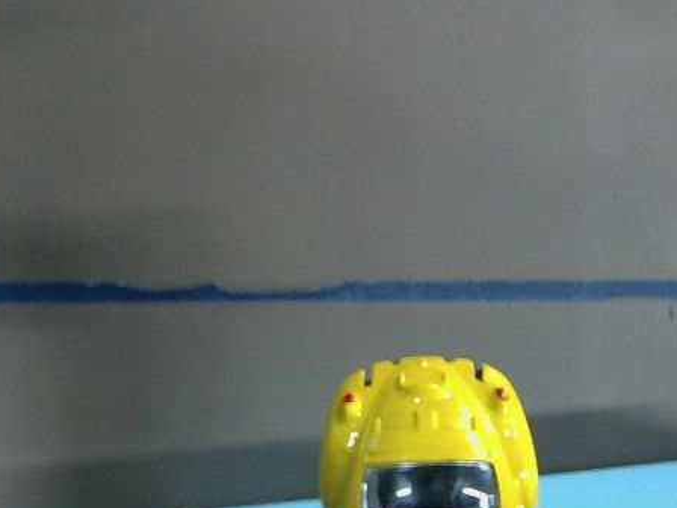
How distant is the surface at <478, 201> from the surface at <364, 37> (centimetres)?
roughly 9.3 cm
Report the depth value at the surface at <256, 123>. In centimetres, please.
roughly 32.4 cm
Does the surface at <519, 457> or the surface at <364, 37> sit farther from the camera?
the surface at <364, 37>
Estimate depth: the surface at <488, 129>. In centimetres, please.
roughly 32.1 cm
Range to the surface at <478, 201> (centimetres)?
roughly 32.4 cm
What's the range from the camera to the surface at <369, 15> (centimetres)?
roughly 31.8 cm
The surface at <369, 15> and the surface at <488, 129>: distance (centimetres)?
roughly 7.7 cm
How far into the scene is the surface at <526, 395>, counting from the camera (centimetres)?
roughly 33.2 cm
